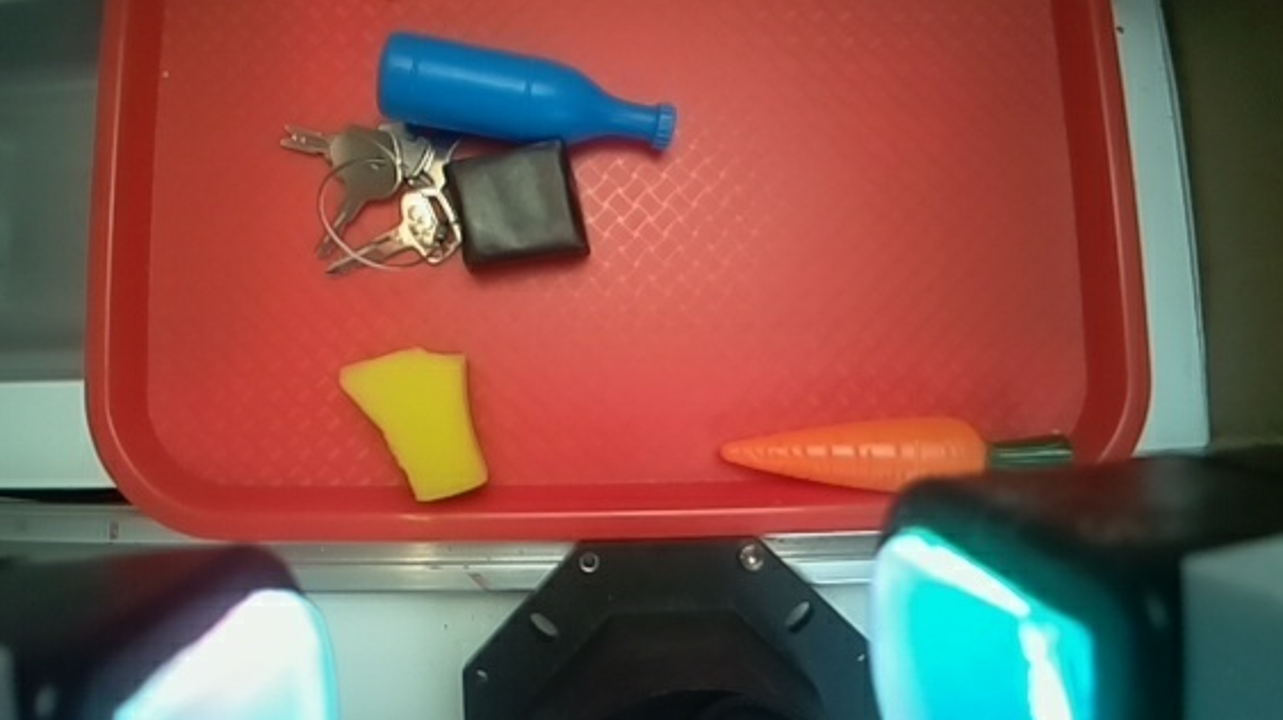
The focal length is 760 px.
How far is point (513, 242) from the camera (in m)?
0.288
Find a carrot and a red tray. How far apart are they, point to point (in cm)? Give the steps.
Carrot: at (864, 450), depth ≈ 27.9 cm
Red tray: at (873, 226), depth ≈ 30.6 cm
Offset in the image plane ≈ 8.8 cm
Depth offset = 30.6 - 27.9 = 2.7 cm
Straight-line distance = √(offset in the image plane² + depth offset²) = √(8.8² + 2.7²) = 9.2 cm
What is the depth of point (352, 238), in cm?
30.3
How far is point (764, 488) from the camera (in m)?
0.290
